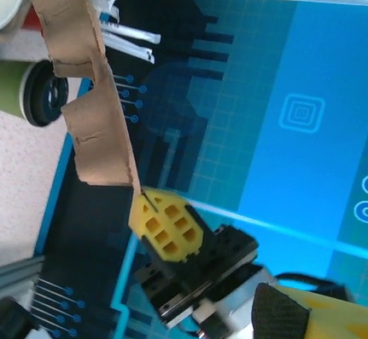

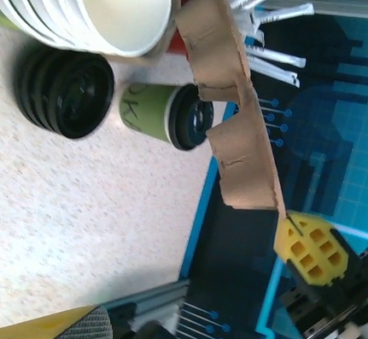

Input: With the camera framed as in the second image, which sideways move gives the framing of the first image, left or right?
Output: Right.
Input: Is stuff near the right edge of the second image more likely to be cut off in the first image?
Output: No.
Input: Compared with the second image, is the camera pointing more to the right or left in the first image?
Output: Right.
